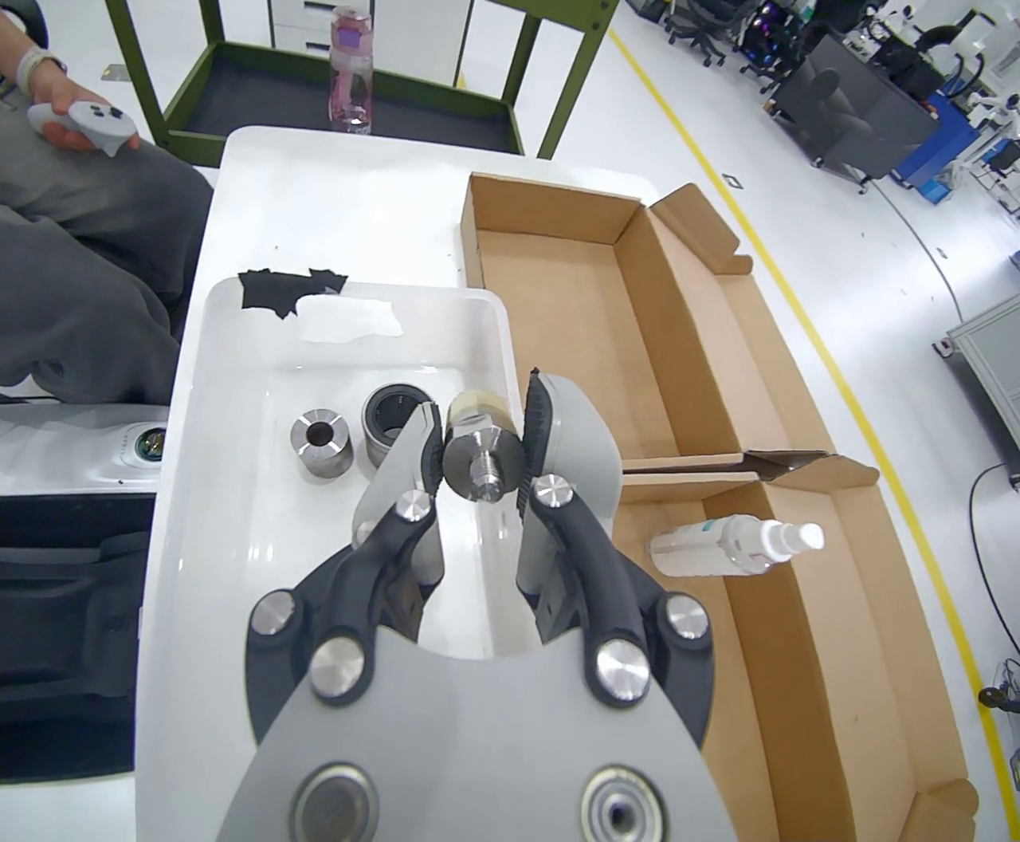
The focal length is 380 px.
Question: Suppose the steel cylinder located at (319, 446) stays put and the spray bottle located at (730, 545) is blown toward it. Would the spray bottle located at (730, 545) drift to the right in the photo? Format: JSON
Answer: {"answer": "no"}

Question: After rotating the image a quarter turn to the left, would the spray bottle located at (730, 545) sit below or above the steel cylinder located at (319, 446)? Format: JSON
Answer: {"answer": "above"}

Question: Suppose the white tray located at (192, 493) moved straight down the image without any sideways drift. Would it end up in the left half of the frame? Format: JSON
Answer: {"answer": "yes"}

